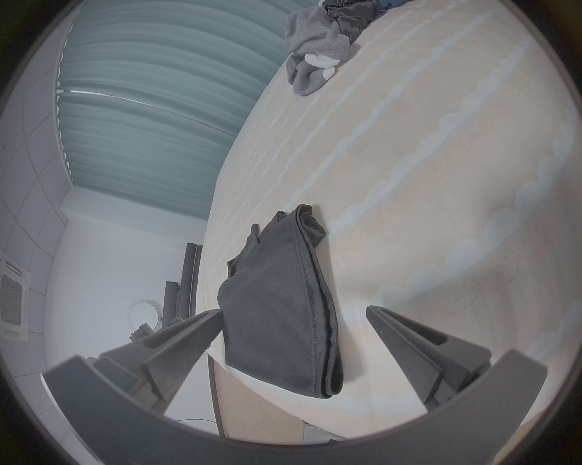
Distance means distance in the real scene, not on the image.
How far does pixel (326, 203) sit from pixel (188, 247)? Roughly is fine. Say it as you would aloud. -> two hundred sixty-two centimetres
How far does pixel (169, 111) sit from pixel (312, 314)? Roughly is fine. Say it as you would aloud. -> one hundred ninety-one centimetres
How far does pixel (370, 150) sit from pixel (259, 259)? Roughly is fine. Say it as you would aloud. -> nineteen centimetres
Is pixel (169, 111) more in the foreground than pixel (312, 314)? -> nope
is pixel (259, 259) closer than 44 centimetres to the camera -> yep
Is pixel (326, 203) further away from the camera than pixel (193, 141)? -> nope
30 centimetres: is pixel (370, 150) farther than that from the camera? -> nope
